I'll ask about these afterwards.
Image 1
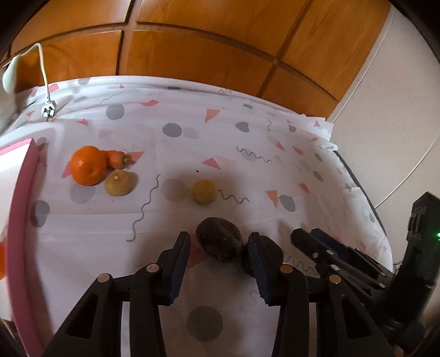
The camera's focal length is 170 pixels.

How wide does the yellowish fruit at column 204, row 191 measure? 2.6 centimeters
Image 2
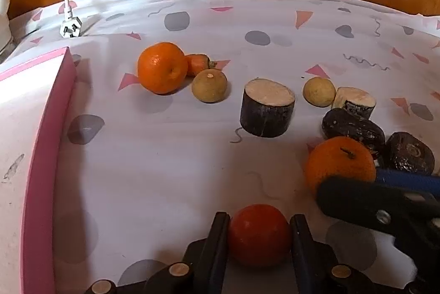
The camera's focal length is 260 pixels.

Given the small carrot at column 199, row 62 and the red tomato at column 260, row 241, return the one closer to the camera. The red tomato
